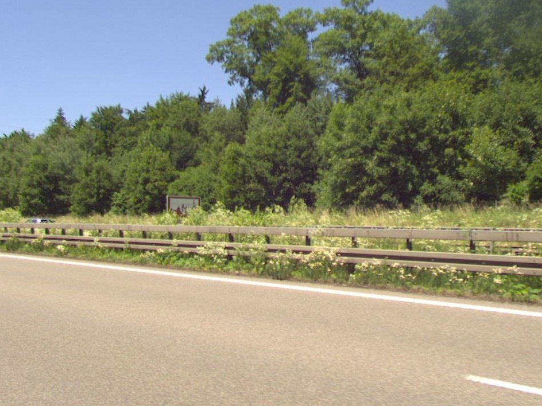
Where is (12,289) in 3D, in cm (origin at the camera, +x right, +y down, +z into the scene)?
(-519, 170, 1154)

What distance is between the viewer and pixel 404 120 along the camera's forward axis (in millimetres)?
42871

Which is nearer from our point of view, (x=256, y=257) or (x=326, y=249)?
(x=326, y=249)

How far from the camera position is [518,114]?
40243mm

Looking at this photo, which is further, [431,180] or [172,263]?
[431,180]

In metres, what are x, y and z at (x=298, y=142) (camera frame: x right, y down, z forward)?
(2.70, -5.79, 56.48)

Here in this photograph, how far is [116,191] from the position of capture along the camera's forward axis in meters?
79.2

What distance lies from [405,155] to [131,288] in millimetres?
34575

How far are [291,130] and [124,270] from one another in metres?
42.1

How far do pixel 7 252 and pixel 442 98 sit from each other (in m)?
33.4

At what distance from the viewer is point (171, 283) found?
12456mm

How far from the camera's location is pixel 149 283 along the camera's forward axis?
41.4 feet

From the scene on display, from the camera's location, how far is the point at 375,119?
43151mm

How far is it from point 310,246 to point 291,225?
83cm

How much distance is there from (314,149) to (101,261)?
131ft

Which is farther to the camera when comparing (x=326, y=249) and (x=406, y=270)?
(x=326, y=249)

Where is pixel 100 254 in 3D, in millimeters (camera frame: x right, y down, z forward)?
(-5495, 1613, 18488)

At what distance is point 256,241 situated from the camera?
14803mm

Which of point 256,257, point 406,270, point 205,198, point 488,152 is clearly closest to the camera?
point 406,270

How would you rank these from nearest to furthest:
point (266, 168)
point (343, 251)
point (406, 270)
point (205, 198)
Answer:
1. point (406, 270)
2. point (343, 251)
3. point (266, 168)
4. point (205, 198)

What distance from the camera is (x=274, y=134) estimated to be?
56.3 meters

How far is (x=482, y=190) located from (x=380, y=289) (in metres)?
32.1

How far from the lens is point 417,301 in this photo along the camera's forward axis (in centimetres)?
941
